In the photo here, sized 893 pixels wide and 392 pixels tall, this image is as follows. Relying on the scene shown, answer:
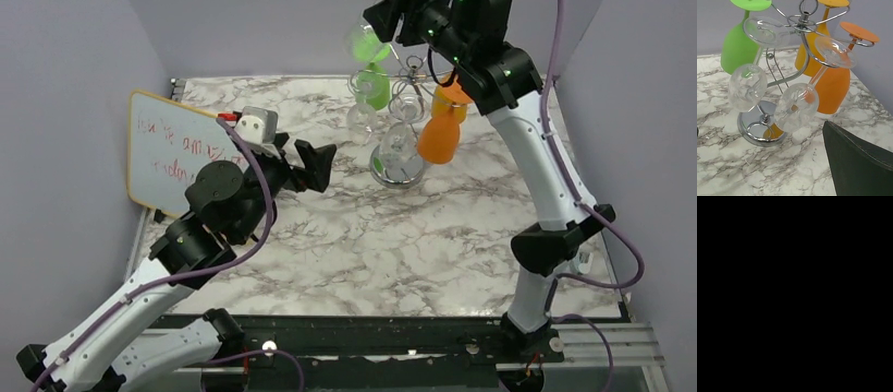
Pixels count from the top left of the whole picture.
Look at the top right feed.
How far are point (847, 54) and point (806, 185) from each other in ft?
1.136

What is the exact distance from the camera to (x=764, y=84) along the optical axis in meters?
0.373

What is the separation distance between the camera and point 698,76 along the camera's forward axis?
640 mm

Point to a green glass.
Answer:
(737, 48)

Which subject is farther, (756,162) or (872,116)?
(872,116)

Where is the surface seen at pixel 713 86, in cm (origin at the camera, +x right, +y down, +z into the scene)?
(-25.3, -3.6, 63.2)

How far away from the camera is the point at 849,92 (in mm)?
832

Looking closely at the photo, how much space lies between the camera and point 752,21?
30.5 centimetres

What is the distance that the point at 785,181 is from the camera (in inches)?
20.34

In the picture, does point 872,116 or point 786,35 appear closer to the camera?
point 786,35

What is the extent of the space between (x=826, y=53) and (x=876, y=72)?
0.638m

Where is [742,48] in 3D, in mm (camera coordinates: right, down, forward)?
(-104, -98, 409)

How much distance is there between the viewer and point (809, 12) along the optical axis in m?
0.371

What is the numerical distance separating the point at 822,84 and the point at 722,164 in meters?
0.299

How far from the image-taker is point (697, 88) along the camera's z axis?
609 millimetres

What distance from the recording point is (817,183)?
0.542 meters

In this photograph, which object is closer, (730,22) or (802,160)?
(802,160)

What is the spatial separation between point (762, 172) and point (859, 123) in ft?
1.265

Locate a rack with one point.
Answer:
[807,8]
